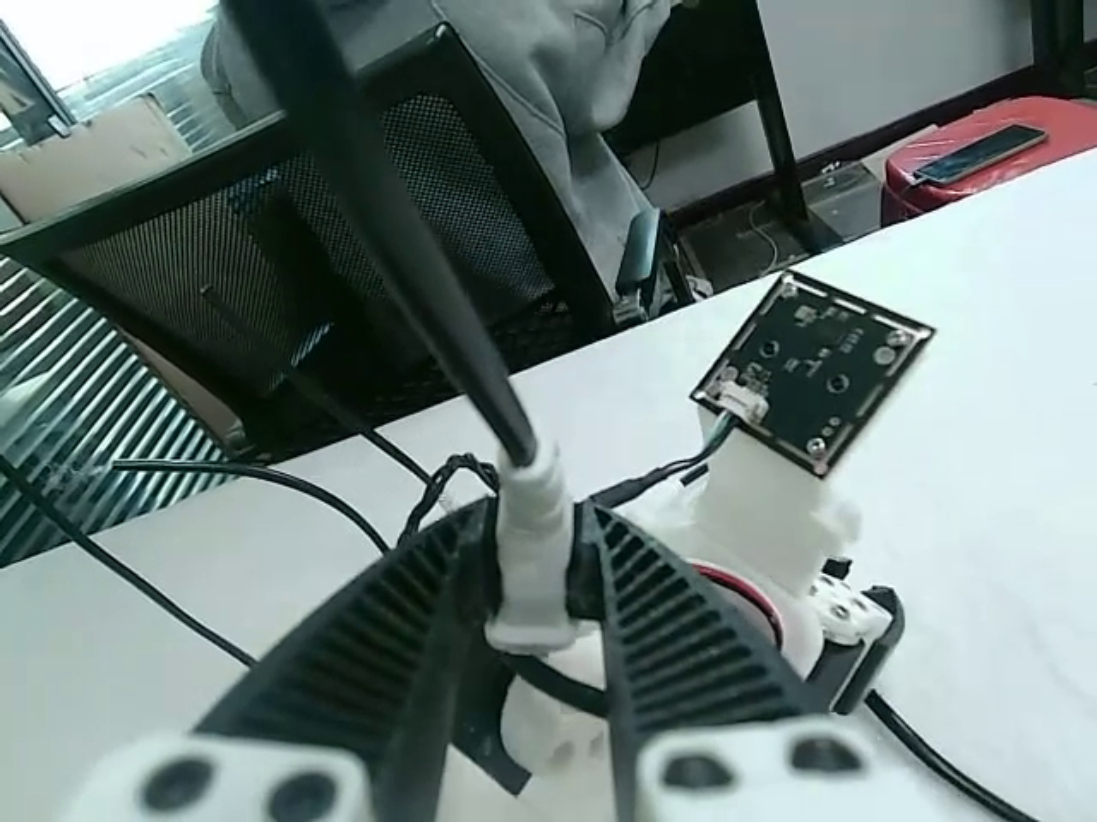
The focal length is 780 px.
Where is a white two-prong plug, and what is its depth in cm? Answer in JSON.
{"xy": [533, 512], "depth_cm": 11.8}
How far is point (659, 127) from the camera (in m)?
1.46
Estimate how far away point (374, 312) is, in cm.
70.8
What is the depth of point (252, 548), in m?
0.48
